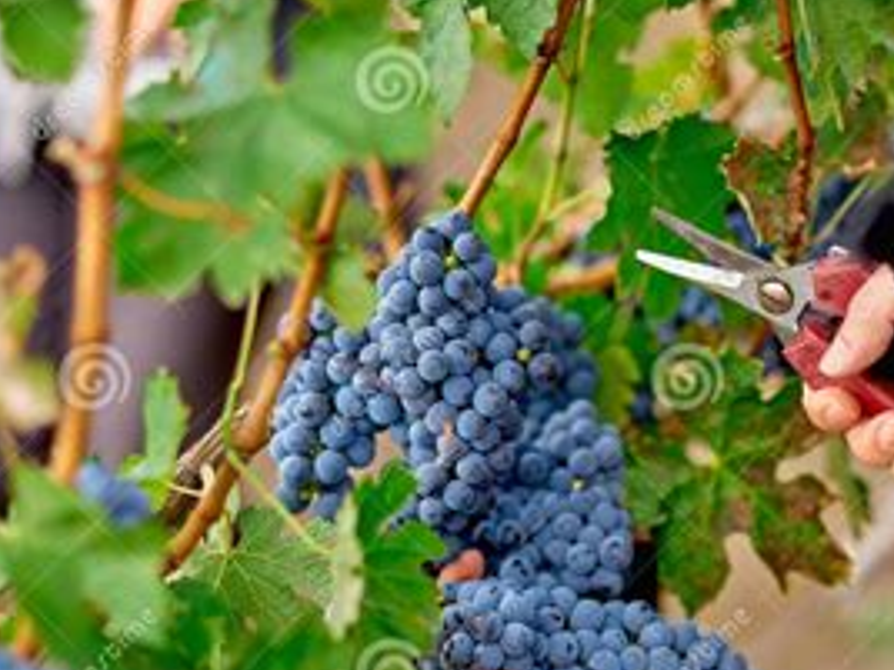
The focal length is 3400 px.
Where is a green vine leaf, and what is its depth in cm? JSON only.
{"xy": [728, 481], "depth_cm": 147.7}
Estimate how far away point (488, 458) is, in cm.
129.0
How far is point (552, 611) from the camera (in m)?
1.264
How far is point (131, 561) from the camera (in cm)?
104.7
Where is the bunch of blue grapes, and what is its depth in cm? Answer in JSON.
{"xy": [508, 495], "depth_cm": 132.8}
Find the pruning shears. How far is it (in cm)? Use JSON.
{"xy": [818, 321], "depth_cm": 128.5}
